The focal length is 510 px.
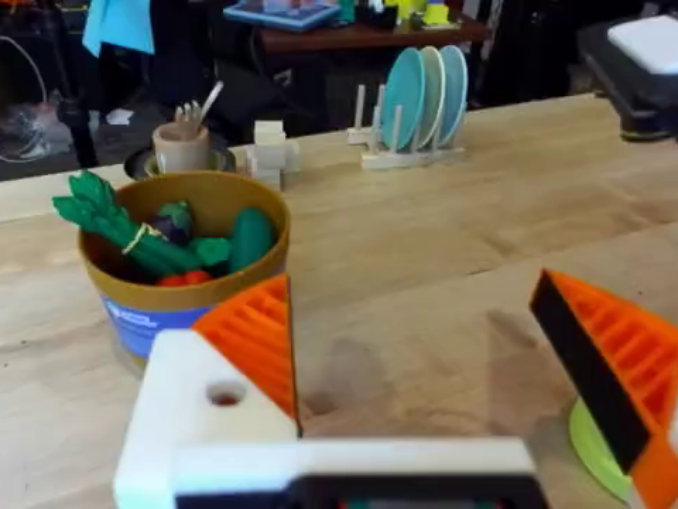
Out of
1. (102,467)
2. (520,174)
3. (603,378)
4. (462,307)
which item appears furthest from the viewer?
(520,174)

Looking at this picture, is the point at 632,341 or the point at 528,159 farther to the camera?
the point at 528,159

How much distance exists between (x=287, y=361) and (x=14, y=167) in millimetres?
2637

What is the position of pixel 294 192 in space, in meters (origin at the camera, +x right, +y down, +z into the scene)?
(-0.049, -0.067, 0.558)

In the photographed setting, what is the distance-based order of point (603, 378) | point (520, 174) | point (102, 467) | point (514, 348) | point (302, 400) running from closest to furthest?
point (603, 378), point (102, 467), point (302, 400), point (514, 348), point (520, 174)

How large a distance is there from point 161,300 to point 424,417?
0.599 ft

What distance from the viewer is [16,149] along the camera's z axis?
7.990 ft

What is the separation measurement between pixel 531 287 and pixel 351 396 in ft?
0.650

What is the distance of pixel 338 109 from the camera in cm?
195.6

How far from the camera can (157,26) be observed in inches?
61.82

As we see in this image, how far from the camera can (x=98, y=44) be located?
1603mm

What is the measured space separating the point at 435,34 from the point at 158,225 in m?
1.358

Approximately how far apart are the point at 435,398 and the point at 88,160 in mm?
579

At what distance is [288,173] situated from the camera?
0.595m

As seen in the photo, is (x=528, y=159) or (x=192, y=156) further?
(x=528, y=159)

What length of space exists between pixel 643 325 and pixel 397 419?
0.720 feet

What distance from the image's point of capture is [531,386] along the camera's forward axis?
36.4 cm

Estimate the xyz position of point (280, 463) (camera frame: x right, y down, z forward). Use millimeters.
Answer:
(-15, 53, 129)

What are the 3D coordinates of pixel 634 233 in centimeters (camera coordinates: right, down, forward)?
(28.7, -2.0, 52.5)

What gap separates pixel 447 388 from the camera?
0.359m

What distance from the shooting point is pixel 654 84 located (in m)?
0.178

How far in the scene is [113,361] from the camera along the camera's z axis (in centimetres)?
35.8

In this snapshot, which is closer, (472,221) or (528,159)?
(472,221)
